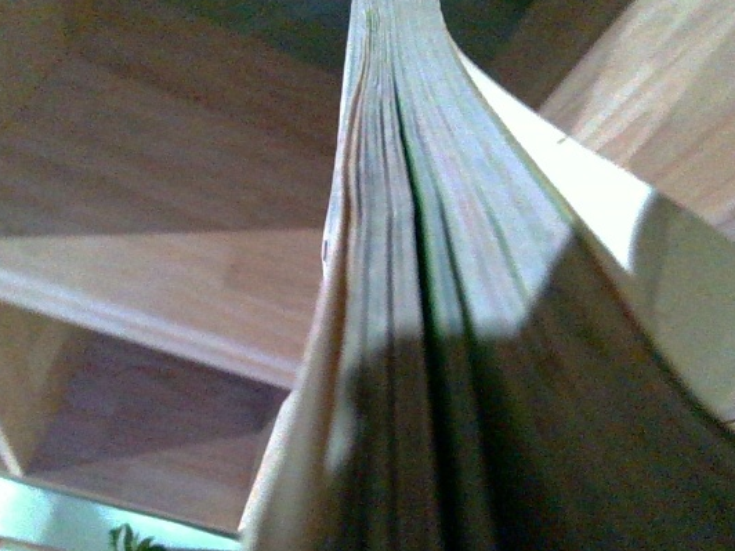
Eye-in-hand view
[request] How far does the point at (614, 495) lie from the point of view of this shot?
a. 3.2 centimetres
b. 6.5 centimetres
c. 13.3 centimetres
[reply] b. 6.5 centimetres
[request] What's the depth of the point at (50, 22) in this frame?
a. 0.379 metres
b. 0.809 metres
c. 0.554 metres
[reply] a. 0.379 metres
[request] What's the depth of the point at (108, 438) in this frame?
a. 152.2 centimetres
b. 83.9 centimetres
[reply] b. 83.9 centimetres
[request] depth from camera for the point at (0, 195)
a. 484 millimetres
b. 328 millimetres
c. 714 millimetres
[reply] b. 328 millimetres
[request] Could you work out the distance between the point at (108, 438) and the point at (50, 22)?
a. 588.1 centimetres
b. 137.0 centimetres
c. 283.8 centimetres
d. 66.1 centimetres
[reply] d. 66.1 centimetres
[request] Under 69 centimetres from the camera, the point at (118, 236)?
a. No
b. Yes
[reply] b. Yes
